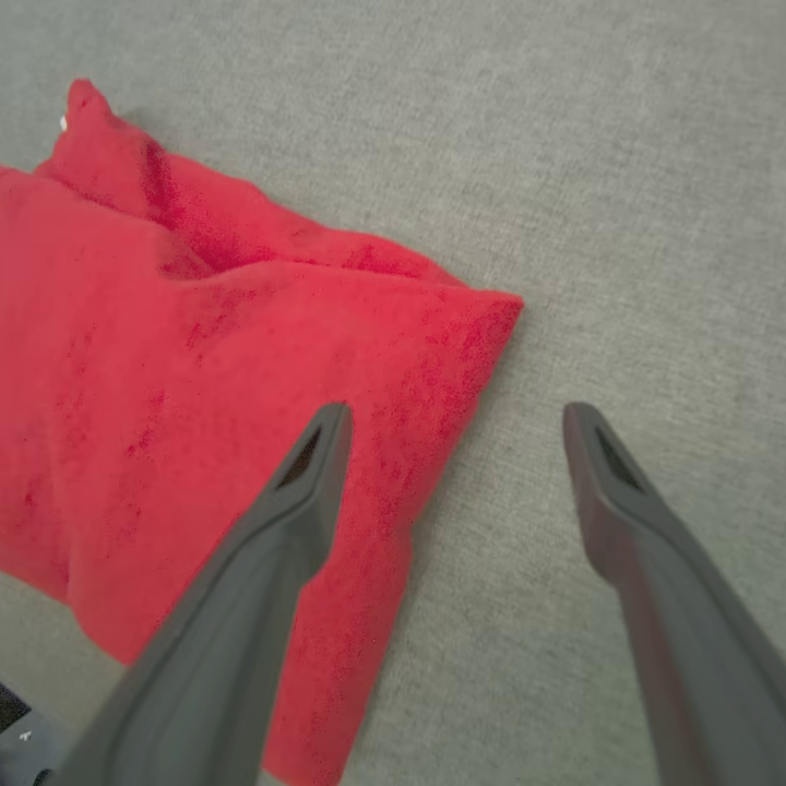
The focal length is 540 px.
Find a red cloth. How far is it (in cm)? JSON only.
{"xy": [114, 383], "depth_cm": 16.2}
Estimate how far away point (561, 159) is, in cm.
19.5
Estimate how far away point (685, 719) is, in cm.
5.9
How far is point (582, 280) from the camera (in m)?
0.179
